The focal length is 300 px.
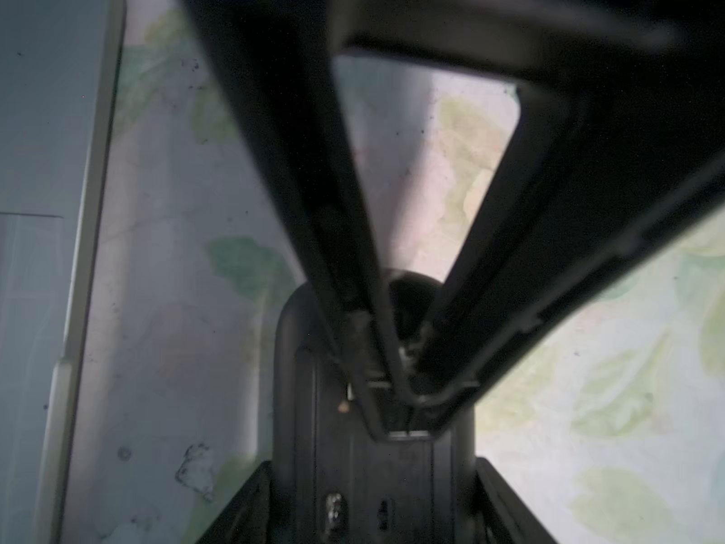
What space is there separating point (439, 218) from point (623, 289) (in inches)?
2.57

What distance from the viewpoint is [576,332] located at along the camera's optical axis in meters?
0.097

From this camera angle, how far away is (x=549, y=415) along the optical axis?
0.095 metres

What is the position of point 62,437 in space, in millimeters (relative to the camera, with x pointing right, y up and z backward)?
(-92, -48, -95)

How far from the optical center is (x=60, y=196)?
0.104 m

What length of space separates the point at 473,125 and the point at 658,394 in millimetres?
104

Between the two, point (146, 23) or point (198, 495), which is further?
point (146, 23)

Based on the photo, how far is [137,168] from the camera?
10.9 cm

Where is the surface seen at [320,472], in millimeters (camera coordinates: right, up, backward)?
(-10, -45, -72)

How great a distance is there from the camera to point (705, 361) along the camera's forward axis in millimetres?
94

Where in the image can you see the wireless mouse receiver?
(408, 350)

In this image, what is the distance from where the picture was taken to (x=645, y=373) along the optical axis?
95 millimetres

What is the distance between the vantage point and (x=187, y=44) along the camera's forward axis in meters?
0.114

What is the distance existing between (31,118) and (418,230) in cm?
13.2

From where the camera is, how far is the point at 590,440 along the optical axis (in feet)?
0.305

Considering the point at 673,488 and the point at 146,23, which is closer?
the point at 673,488

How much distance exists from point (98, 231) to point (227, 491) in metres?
0.090

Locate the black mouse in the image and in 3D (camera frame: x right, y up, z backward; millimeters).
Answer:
(373,471), at (3, -45, -71)
